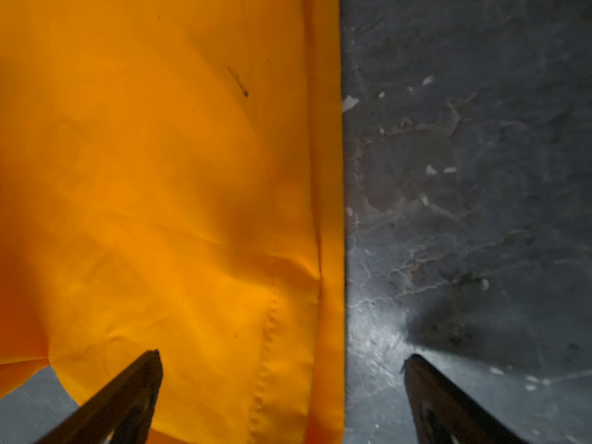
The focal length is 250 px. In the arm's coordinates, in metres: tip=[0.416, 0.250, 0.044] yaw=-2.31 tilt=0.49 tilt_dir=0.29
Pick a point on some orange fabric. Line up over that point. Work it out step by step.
Orange fabric: pixel (144, 179)
Where the gripper would land: (299, 334)
Gap right in the picture ≈ -0.081 m
Gap up in the picture ≈ 0.063 m
Picture right, in the arm's axes = (cos(yaw), sin(yaw)) = (cos(-2.31), sin(-2.31)) = (-0.674, -0.739)
Picture up, in the arm's axes = (-sin(yaw), cos(yaw)) = (0.739, -0.674)
Move = gap right × picture right + gap up × picture up = -0.081 × (-0.674, -0.739) + 0.063 × (0.739, -0.674) = (0.101, 0.017) m
Target = tip + move = (0.416, 0.250) + (0.101, 0.017) = (0.517, 0.267) m
Length of the move = √(0.101² + 0.017²) = 0.102 m
Lined up before the move (within 0.02 m)? 0.102 ≥ 0.02, so no
